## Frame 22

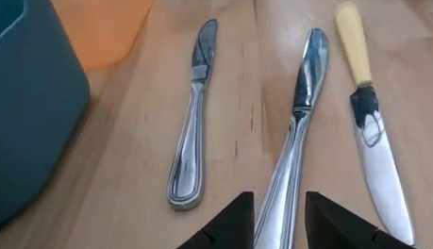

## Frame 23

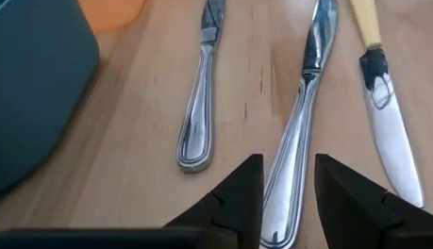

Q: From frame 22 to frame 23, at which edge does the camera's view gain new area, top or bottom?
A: bottom
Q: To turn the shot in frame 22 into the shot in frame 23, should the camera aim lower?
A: yes
